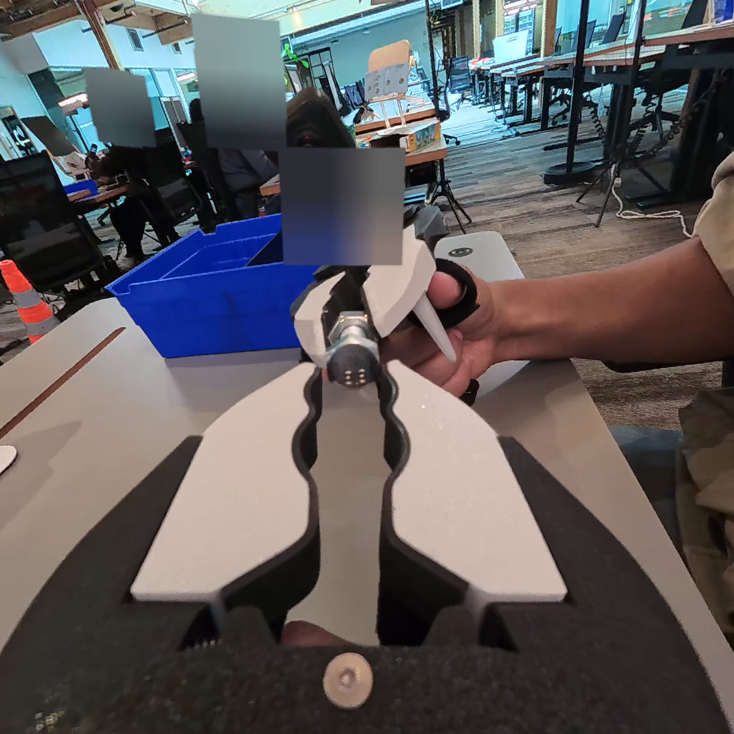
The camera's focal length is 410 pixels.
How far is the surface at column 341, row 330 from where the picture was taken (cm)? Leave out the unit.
14.9
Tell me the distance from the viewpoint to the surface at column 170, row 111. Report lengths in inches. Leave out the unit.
109.1
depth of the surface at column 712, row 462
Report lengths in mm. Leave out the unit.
358
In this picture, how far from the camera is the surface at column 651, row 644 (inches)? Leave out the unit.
2.2
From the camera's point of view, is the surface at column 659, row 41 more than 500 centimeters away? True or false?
False
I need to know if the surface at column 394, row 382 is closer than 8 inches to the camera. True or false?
True
